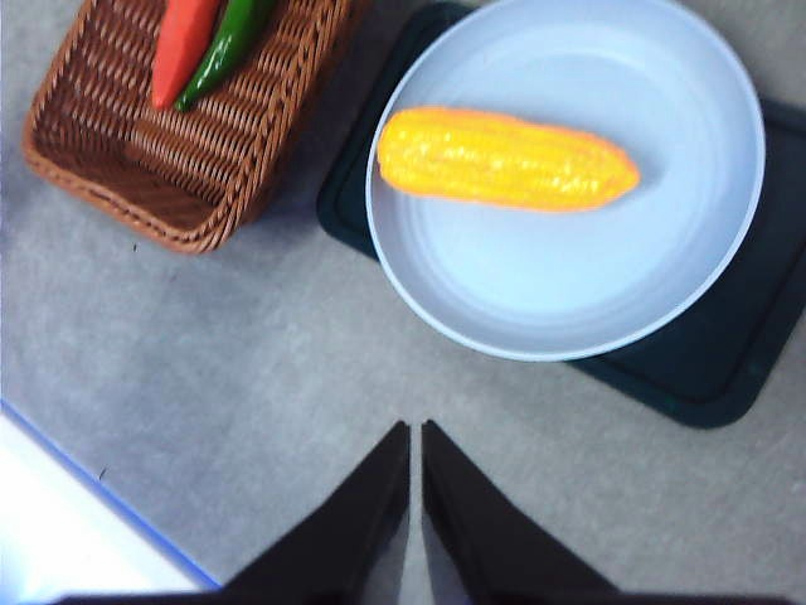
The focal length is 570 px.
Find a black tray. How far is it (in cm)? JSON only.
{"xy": [700, 371], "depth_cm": 28.1}
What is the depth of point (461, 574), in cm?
7.4
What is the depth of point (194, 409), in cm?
37.2
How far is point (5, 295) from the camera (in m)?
0.447
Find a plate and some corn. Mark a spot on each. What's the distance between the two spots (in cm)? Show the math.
Plate: at (522, 284), depth ≈ 31.5 cm
Corn: at (441, 151), depth ≈ 29.7 cm
Offset across the image ≈ 8.3 cm
Depth offset = 31.5 − 29.7 = 1.8 cm
Straight-line distance = √(offset across the image² + depth offset²) = √(8.3² + 1.8²) = 8.5 cm
